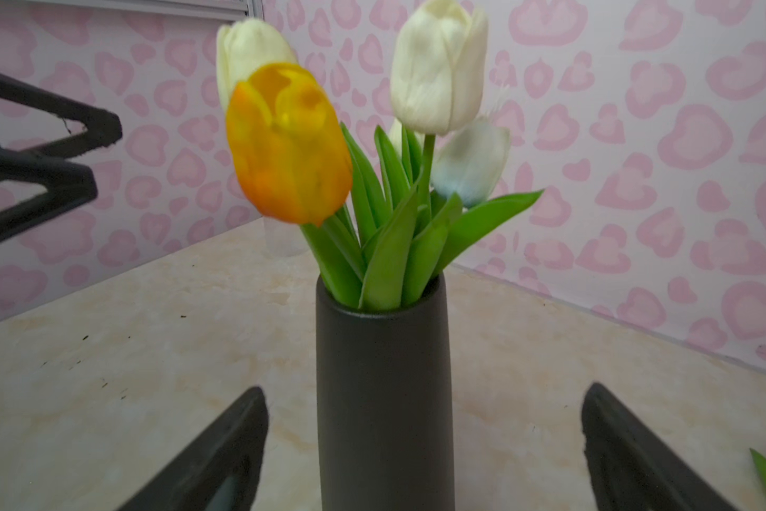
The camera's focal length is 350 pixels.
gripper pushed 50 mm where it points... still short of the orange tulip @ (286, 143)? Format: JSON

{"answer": false}

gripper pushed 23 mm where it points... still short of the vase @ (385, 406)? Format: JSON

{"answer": true}

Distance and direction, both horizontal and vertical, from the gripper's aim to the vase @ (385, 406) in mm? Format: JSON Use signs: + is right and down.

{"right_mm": -17, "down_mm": 77}

